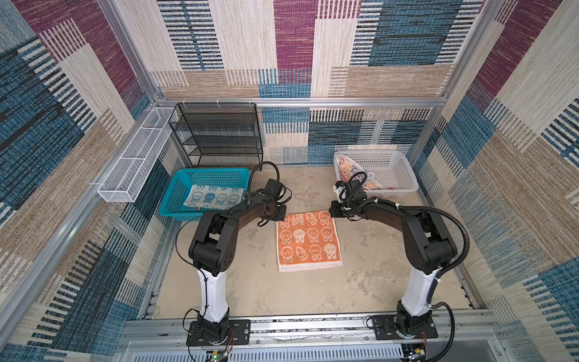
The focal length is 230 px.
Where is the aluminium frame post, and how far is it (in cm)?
(415, 157), 120.3 cm
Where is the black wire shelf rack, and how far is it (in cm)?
(212, 135), 111.5 cm
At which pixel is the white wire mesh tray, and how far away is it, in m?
(146, 145), 0.830 m
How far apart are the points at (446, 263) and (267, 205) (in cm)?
50.2
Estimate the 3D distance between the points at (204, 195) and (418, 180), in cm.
108.5
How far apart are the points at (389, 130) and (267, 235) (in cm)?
76.6
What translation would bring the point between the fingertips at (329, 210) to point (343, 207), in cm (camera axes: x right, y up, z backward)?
3.1, 2.7, 13.1
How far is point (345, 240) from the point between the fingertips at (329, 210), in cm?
14.2
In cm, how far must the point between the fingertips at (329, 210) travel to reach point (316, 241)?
14.9
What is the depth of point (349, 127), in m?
1.10
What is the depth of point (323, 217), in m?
1.00
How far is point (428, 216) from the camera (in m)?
0.57
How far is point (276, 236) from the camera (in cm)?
95.3
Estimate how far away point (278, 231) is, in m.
0.96
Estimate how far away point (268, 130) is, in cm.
110.1
